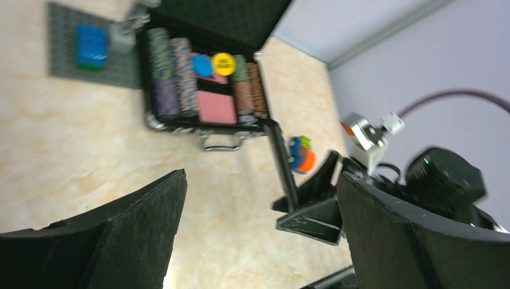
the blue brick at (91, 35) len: 0.063 metres
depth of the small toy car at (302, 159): 0.664 metres
